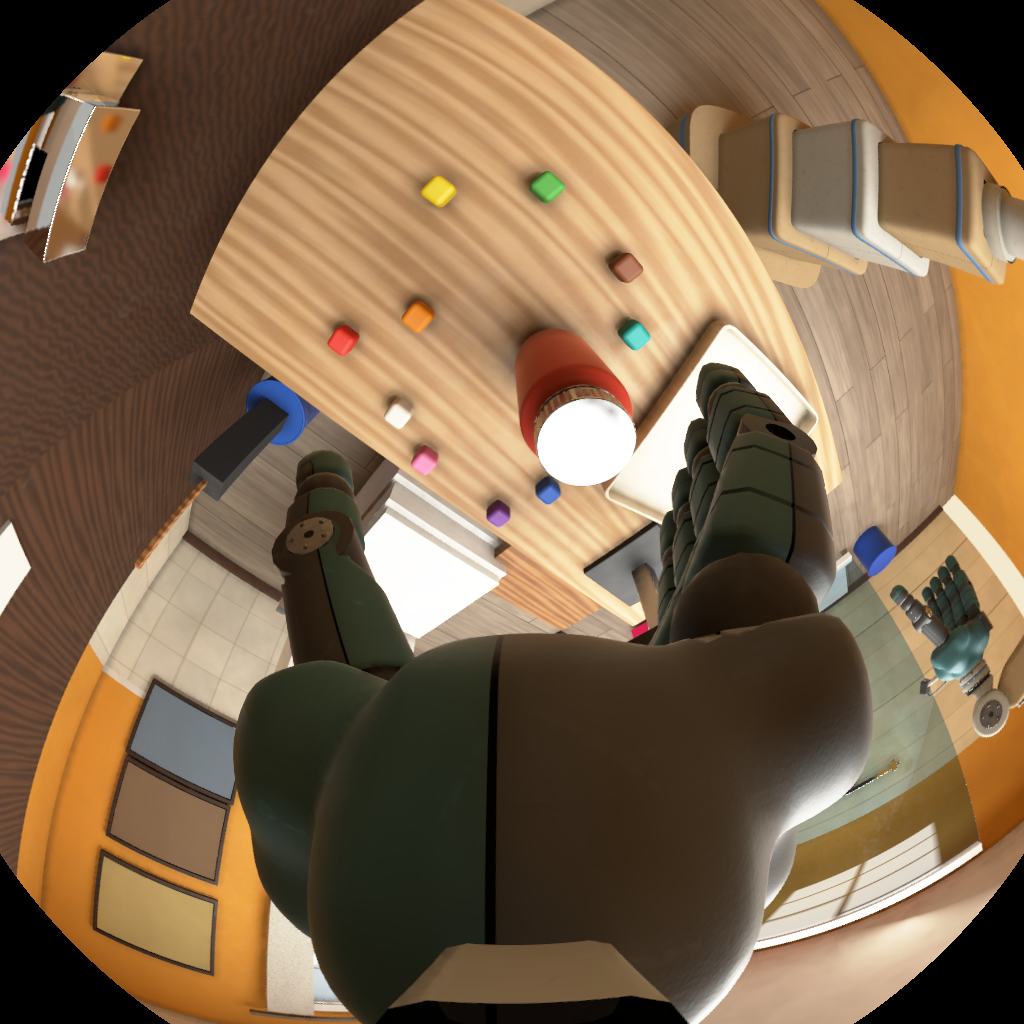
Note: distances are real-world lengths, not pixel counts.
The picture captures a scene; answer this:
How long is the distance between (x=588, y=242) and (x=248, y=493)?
5.706ft

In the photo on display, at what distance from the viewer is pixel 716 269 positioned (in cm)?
29.8

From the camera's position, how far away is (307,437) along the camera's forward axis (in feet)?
4.186

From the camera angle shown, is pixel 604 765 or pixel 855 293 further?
pixel 855 293

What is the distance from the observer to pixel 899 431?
1.220m

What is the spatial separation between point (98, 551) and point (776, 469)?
1.127 m

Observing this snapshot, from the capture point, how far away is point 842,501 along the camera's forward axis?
1.526 m

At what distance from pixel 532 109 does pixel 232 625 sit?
2254 millimetres

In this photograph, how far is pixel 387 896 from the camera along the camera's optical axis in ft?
0.049

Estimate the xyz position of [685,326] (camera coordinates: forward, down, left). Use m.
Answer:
(0.343, -0.204, -0.191)

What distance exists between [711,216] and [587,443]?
0.309 metres

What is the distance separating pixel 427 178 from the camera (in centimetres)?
24.5

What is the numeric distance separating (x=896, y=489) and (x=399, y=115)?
290.2 cm

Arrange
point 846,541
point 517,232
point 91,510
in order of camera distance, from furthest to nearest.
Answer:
point 846,541
point 91,510
point 517,232

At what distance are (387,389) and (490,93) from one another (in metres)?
0.346

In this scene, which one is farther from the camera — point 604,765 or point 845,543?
point 845,543

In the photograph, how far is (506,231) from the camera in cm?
28.6

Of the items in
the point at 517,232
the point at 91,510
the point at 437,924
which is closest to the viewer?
the point at 437,924

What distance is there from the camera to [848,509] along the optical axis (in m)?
1.565

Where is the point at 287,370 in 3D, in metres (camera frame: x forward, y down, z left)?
(0.361, -0.167, 0.265)

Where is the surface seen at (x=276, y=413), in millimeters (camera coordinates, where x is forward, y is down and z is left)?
(748, -237, 567)

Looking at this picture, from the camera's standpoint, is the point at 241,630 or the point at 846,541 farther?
the point at 846,541

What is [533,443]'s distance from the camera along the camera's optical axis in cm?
26.9
